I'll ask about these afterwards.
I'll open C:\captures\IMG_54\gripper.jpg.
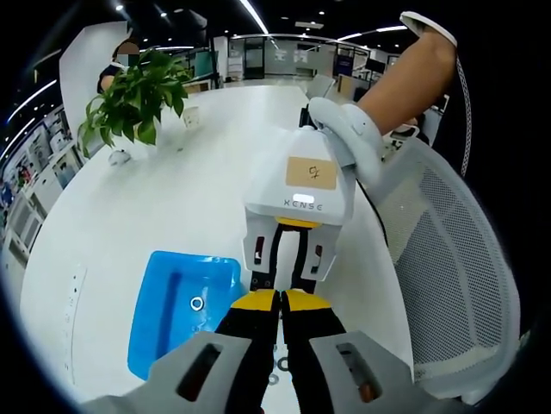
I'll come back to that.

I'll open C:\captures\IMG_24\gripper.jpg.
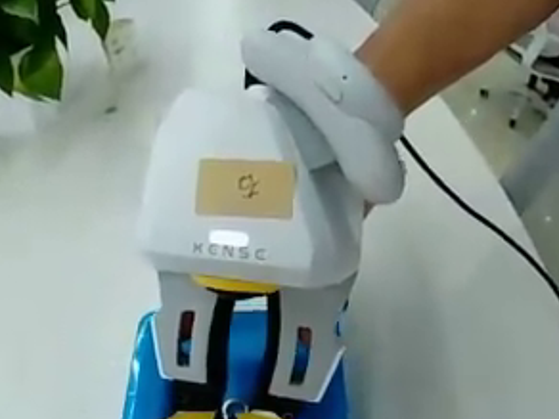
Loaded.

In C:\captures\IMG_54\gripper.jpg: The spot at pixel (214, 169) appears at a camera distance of sixteen inches.
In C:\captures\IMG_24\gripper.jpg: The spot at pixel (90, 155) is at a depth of eighteen inches.
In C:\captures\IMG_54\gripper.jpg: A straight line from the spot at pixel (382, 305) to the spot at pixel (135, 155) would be twenty-nine inches long.
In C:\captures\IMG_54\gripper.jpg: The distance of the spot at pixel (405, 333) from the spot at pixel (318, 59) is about two hundred sixty-three inches.
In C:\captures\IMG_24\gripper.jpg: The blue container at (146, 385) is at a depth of eight inches.
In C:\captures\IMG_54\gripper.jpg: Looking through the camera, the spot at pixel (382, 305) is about eight inches away.
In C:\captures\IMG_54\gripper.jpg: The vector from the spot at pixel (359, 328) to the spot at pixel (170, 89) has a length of twenty-four inches.
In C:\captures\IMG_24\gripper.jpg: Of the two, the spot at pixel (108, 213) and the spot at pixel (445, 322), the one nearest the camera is the spot at pixel (445, 322).
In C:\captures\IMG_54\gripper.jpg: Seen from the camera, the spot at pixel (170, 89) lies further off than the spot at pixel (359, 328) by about six inches.
